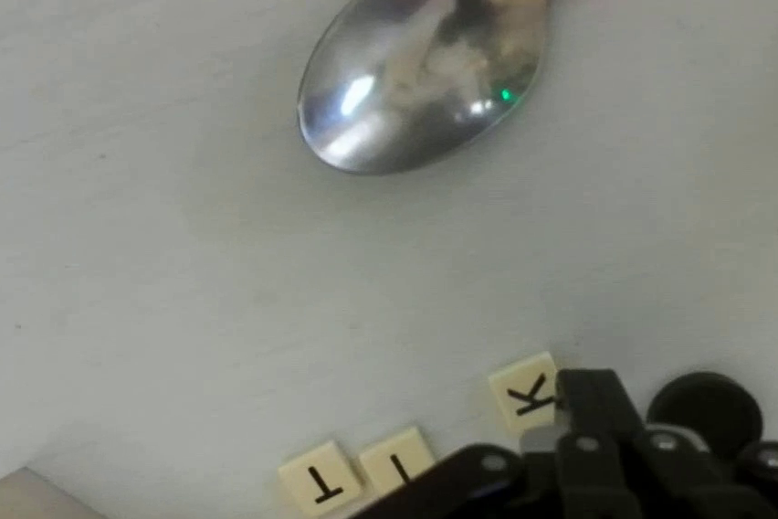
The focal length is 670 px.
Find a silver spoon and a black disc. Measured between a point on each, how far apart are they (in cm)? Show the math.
Silver spoon: pixel (420, 86), depth ≈ 14.4 cm
Black disc: pixel (710, 412), depth ≈ 18.5 cm
Difference in the image plane ≈ 10.7 cm
Depth difference = 18.5 - 14.4 = 4.1 cm
Straight-line distance = √(difference in the image plane² + depth difference²) = √(10.7² + 4.1²) = 11.5 cm
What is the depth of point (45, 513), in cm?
18.3
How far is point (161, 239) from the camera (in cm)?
17.4
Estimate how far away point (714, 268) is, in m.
0.179
